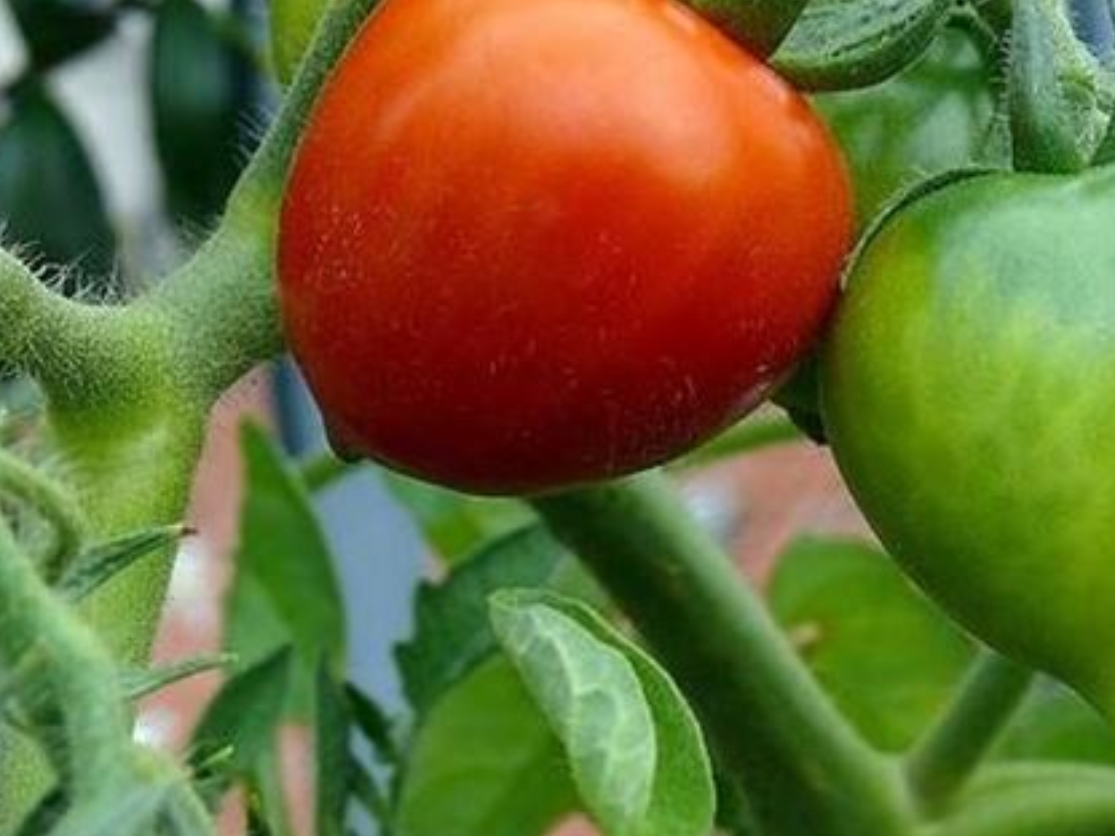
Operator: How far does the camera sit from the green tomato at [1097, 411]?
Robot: 41.9 centimeters
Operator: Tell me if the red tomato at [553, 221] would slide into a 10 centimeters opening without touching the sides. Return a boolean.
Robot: true
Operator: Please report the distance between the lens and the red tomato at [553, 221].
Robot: 42.0 centimeters
